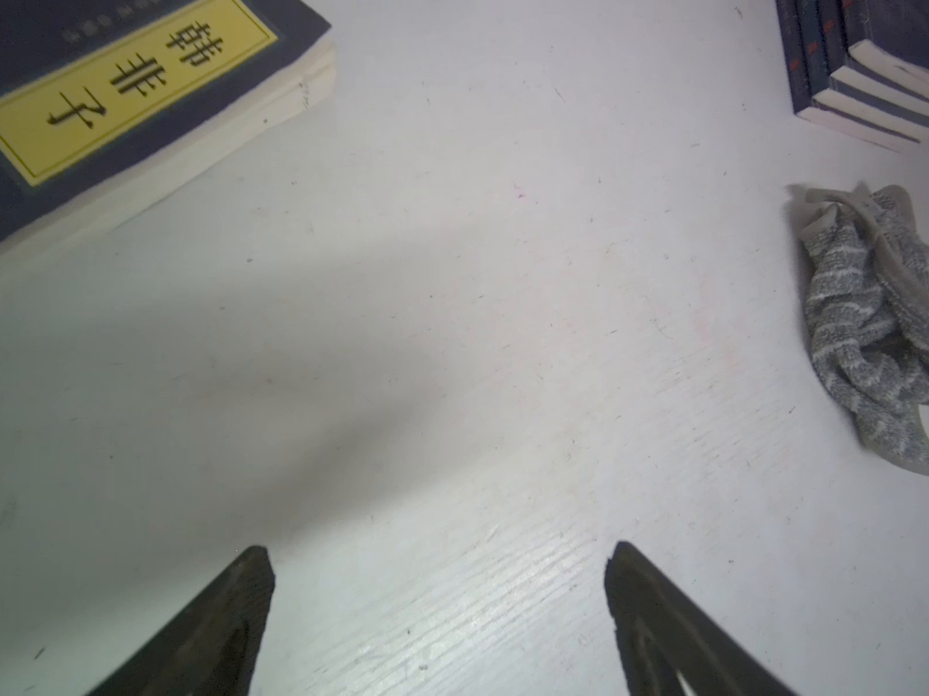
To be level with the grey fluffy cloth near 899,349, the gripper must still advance 14 centimetres.
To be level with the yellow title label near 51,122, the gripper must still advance 8 centimetres.
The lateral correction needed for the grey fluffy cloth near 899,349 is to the right.
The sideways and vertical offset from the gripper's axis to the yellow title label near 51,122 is 12 centimetres left and 9 centimetres up.
